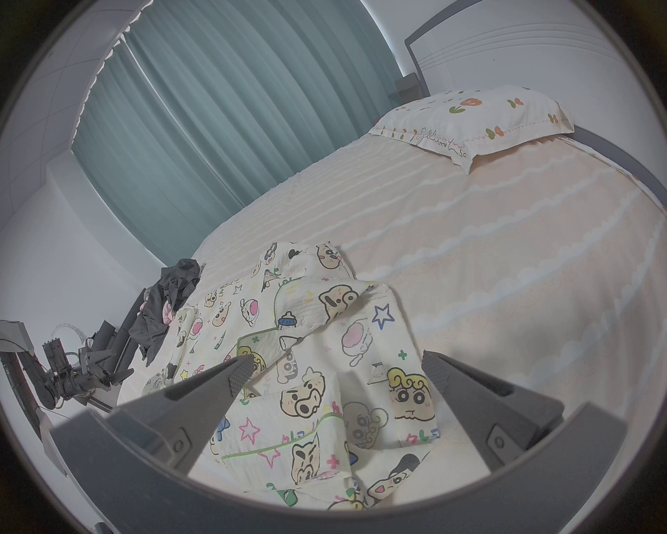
Where along the depth axis is the spot at <230, 245>, counting from the camera (centimeters)? No need to be exact.
68 centimeters

Between the spot at <245, 418> and the spot at <231, 126>, how far is it (centimeters)? No need to be exact.
168 centimeters

Say which is more distant from the camera: the spot at <231, 126> or the spot at <205, 290>.
the spot at <231, 126>

Let me know whether the spot at <375, 316> is farther from the camera than 8 centimeters. True or false?
true

Estimate the distance from the camera to the spot at <354, 209>. Answer in centimeters. No need to be exact.
35 centimeters

